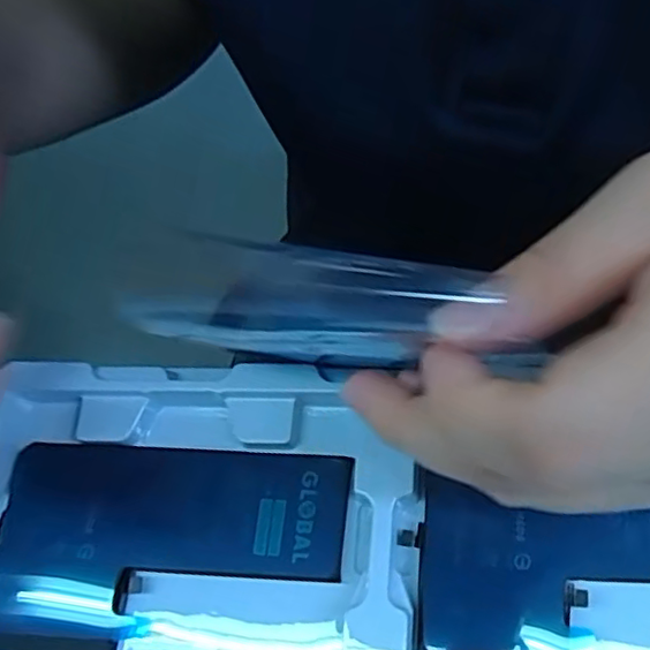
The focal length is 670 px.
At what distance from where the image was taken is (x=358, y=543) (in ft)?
0.67

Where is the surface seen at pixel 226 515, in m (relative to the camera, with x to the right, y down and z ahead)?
(-0.028, 0.062, 0.215)

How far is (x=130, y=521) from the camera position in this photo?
0.22m

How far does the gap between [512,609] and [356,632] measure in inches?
1.80

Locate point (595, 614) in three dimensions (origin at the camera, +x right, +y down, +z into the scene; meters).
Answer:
(0.079, 0.085, 0.175)

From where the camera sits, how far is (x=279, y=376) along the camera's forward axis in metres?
0.23

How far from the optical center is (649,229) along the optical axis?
13.4 centimetres

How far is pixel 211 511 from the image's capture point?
0.22m

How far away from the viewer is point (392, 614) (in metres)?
0.18

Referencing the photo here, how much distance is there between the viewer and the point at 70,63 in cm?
27.1

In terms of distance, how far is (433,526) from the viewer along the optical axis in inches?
7.80

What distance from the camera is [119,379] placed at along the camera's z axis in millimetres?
240

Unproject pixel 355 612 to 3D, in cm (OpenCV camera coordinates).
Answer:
(1.0, 8.4, 18.8)
